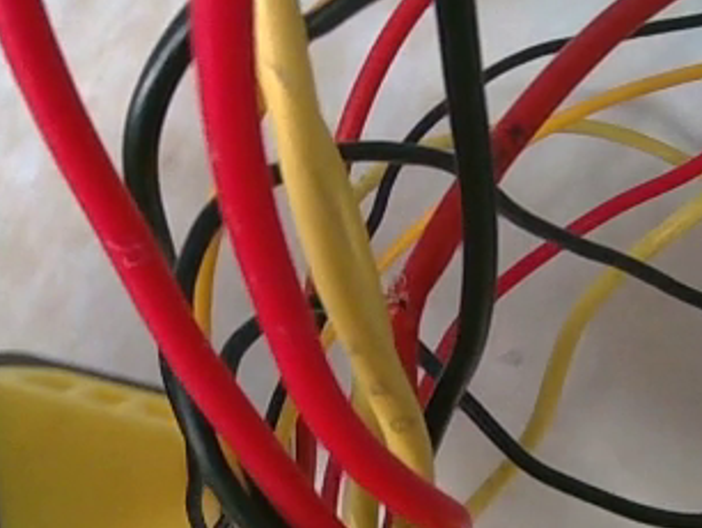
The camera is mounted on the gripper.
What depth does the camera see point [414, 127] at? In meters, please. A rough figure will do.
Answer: 0.23 meters.
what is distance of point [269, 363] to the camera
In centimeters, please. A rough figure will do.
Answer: 24 centimeters.
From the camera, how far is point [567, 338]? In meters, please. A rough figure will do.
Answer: 0.18 meters.
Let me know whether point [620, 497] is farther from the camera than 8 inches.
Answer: No.
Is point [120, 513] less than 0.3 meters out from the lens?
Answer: Yes.
